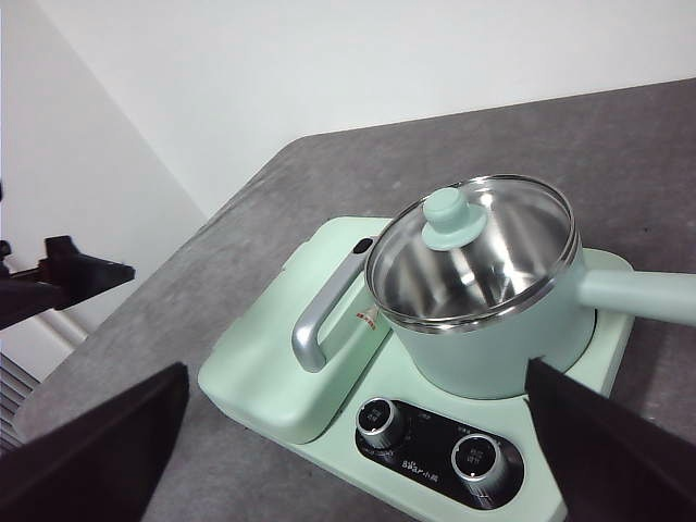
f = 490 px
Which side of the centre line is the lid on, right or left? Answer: right
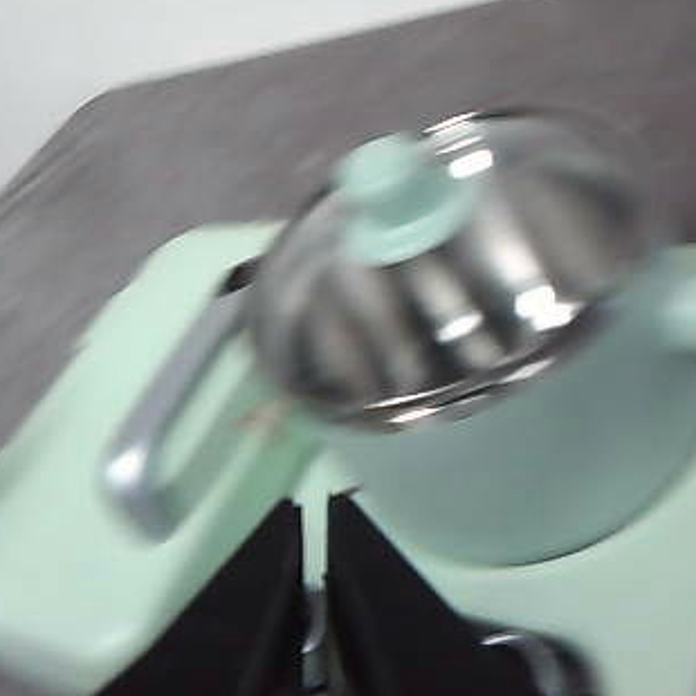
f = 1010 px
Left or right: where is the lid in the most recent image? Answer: right
